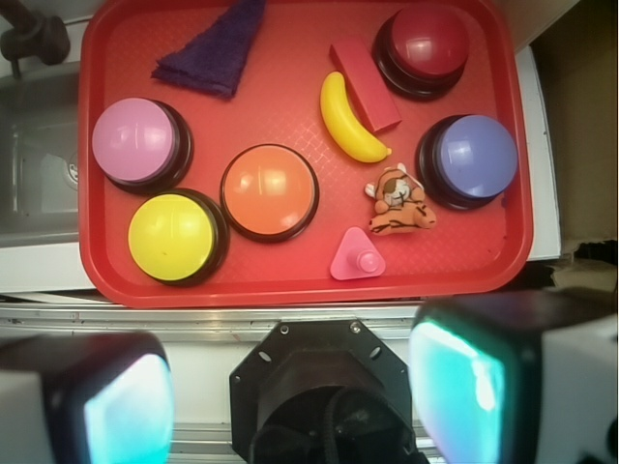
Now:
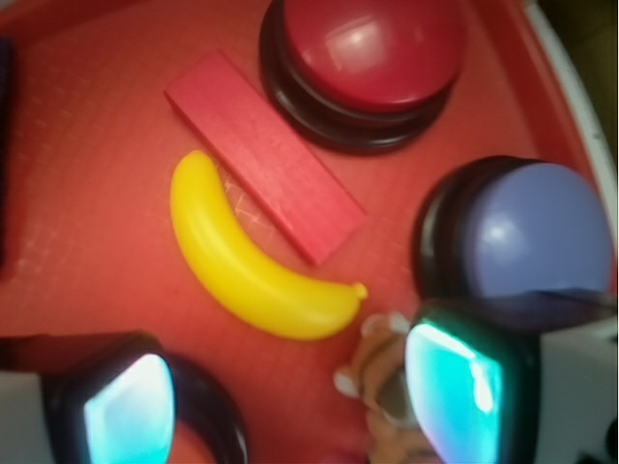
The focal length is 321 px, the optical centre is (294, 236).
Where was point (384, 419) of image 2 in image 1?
[384, 200]
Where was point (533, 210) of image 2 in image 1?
[475, 133]
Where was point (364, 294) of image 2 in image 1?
[390, 152]
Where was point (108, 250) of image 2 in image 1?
[283, 104]
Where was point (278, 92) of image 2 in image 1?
[379, 60]
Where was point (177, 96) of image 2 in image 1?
[336, 47]
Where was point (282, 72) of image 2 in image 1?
[384, 50]
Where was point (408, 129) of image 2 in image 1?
[432, 91]
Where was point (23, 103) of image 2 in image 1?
[262, 30]
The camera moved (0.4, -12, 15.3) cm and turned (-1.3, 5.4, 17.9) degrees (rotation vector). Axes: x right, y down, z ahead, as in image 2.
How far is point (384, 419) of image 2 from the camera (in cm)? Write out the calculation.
In image 1: (384, 200)
Lens distortion: small
Without the rotation = (384, 200) rotated by (1.3, -5.4, -17.9) degrees = (337, 173)
Shift in y = 173 - 419 = -246 px
Pixels from centre = 173 - 236 = -63 px
Depth = (focal length · move down - pixels from centre · move ahead) / shift = (321 · (-12) - (-63) · 15.3) / (-246) = (-3852 - (-963.9)) / (-246) = -2888.1 / (-246) = 11.7 cm
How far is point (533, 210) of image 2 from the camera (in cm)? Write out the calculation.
In image 1: (475, 133)
Lens distortion: too large to triangulate
Depth ≈ 11.3 cm
